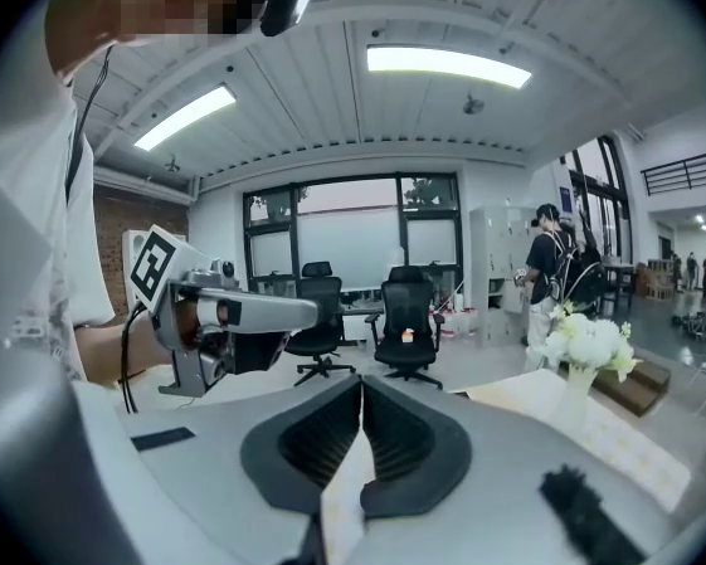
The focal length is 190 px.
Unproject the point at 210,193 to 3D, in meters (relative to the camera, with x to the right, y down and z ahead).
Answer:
(-2.443, -1.510, 2.674)

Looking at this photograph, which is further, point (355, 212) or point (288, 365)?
point (355, 212)

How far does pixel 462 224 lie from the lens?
257.3cm

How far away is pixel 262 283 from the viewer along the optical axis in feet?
10.04

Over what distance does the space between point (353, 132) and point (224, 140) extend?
1646mm

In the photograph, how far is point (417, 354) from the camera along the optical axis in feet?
4.67

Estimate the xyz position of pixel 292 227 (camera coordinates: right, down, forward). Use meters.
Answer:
(-0.960, -0.872, 2.884)

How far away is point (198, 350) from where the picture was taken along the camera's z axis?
0.14 m

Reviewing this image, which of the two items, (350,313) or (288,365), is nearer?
(288,365)

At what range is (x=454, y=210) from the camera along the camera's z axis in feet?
8.62

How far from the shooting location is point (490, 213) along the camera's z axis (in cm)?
193.9

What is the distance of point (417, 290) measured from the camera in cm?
180.0

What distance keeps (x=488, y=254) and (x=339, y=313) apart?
6.292ft

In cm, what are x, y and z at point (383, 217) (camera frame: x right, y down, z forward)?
(45.6, -100.5, 278.8)

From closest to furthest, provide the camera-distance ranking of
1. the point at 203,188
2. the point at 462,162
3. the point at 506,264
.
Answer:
the point at 506,264 → the point at 462,162 → the point at 203,188

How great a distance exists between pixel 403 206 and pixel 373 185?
57.9cm

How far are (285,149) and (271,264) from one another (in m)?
1.78

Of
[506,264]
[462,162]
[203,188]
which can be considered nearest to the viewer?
[506,264]

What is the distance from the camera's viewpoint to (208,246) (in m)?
2.76

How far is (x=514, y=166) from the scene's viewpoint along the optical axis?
2.17 m

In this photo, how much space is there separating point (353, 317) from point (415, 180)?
2348 mm

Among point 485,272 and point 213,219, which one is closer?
point 485,272

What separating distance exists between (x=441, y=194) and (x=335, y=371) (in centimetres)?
294.4
